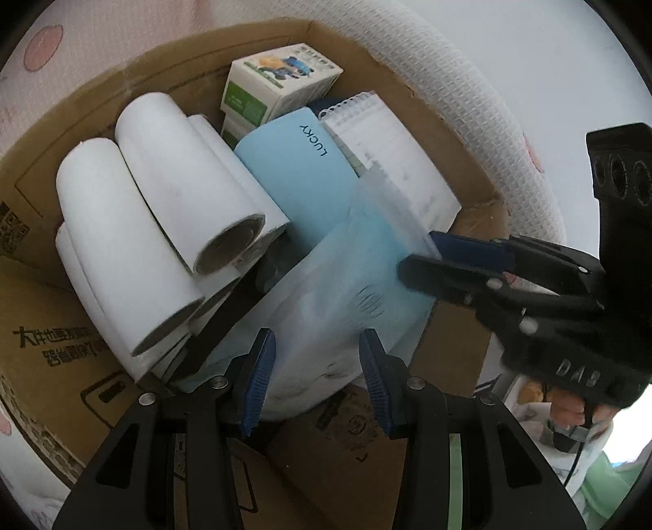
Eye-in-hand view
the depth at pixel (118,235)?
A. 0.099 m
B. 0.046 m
A
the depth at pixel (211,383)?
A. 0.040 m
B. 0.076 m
B
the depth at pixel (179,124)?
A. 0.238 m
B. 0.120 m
B
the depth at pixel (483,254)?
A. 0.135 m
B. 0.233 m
A
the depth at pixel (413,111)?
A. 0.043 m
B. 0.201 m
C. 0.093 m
B
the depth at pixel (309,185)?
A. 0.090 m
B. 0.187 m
B
